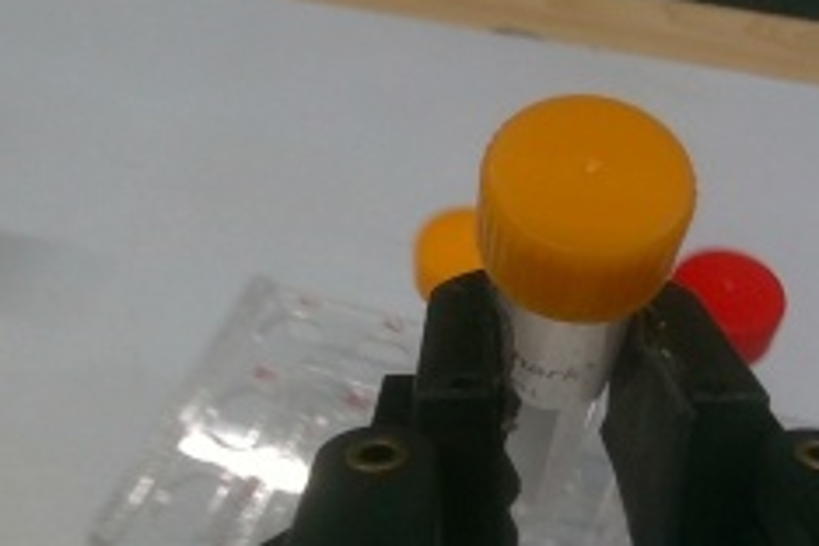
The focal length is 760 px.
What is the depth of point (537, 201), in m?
0.06
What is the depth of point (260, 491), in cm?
16.9
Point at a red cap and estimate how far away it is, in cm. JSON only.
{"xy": [726, 278], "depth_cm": 13.4}
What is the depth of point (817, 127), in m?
0.36
